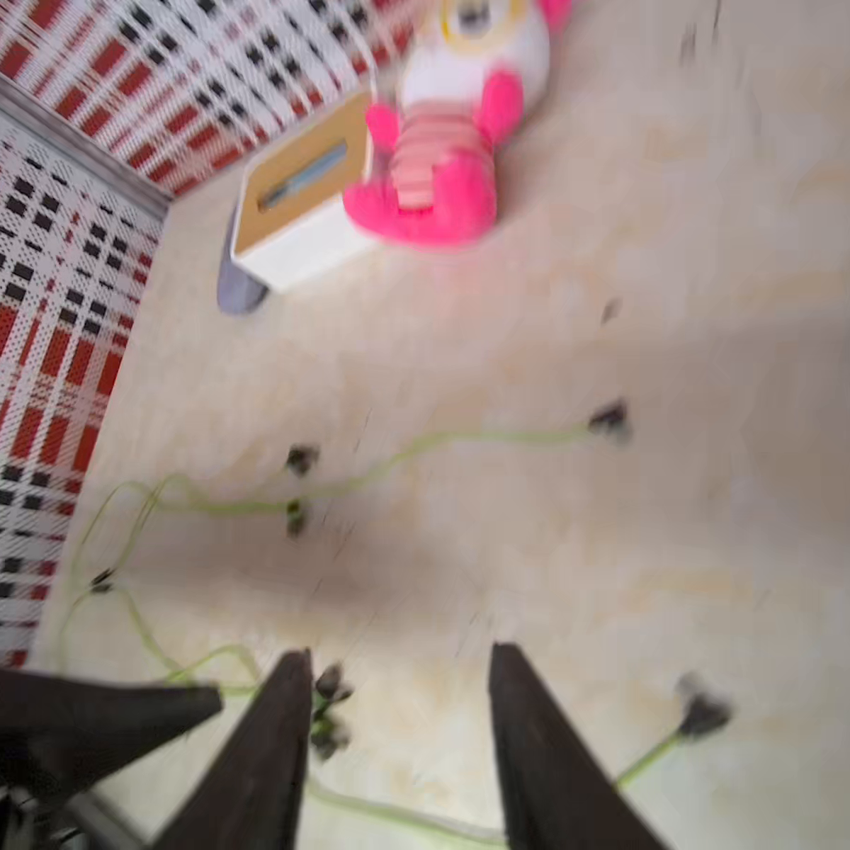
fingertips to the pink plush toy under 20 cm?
No
